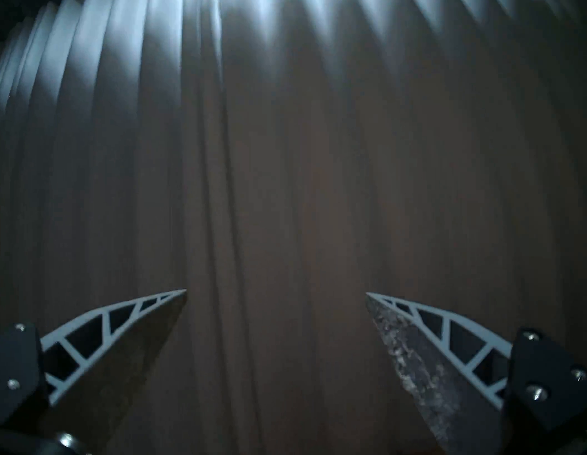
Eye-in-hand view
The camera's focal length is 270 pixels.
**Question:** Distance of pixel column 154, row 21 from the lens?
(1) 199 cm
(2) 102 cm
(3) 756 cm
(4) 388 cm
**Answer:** 2

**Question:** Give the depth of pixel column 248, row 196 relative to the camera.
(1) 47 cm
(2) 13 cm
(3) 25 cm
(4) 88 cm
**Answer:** 4

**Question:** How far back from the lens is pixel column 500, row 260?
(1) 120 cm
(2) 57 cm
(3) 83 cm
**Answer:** 3

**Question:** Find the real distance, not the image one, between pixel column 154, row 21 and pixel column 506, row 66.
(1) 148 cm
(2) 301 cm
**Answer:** 1

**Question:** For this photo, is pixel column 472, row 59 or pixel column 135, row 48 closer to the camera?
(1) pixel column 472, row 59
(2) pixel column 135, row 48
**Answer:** 1

